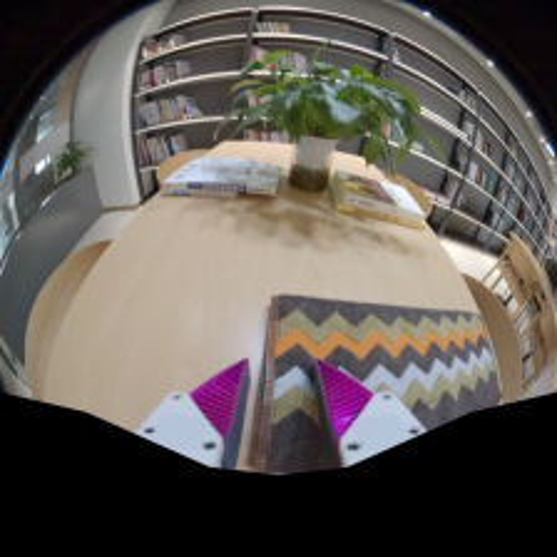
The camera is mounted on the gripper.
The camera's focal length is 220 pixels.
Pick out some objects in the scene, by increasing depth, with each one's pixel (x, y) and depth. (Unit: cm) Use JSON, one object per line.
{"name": "zigzag patterned placemat", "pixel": [441, 364], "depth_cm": 18.3}
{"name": "book", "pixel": [384, 197], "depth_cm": 42.3}
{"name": "book", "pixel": [237, 175], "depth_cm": 43.8}
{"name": "book", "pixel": [334, 195], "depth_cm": 45.0}
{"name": "wooden chair", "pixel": [167, 167], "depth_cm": 63.8}
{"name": "wooden chair", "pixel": [421, 197], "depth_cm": 70.0}
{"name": "book", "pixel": [177, 142], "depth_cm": 156.0}

